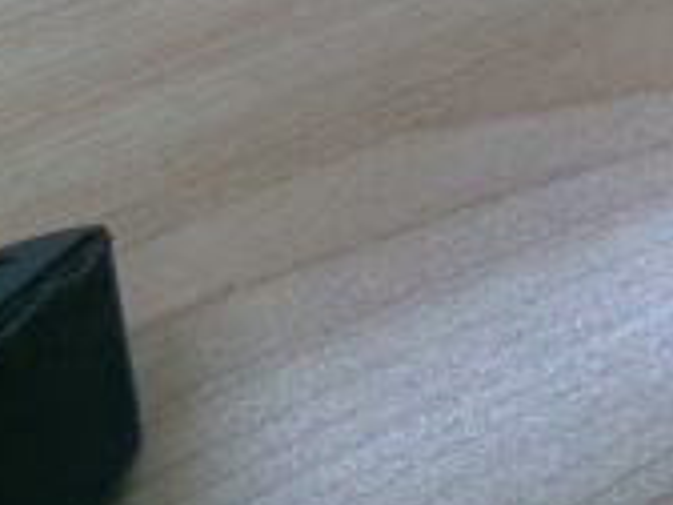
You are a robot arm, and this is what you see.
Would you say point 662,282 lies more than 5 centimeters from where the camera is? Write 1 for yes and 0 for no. 1
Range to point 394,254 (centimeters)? approximately 10 centimeters
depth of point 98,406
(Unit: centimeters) approximately 8 centimeters
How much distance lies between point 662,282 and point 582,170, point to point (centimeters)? approximately 2 centimeters
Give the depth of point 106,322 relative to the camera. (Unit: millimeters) approximately 84 millimeters
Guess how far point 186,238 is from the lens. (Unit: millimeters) approximately 110 millimeters
